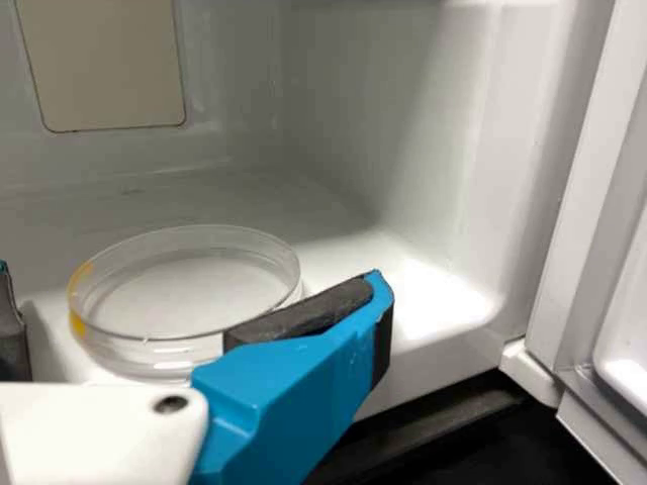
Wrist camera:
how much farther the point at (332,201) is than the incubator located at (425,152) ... 86 mm.
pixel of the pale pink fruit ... Not in the image.
